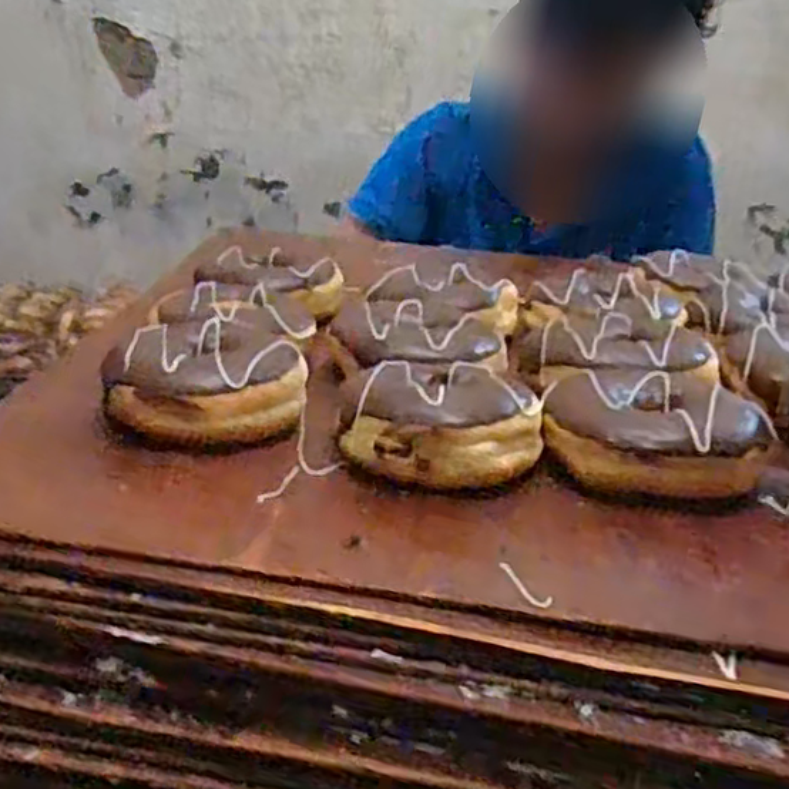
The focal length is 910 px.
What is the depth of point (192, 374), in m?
0.433
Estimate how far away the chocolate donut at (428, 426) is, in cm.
42.0
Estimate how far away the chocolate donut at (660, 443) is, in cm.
41.3
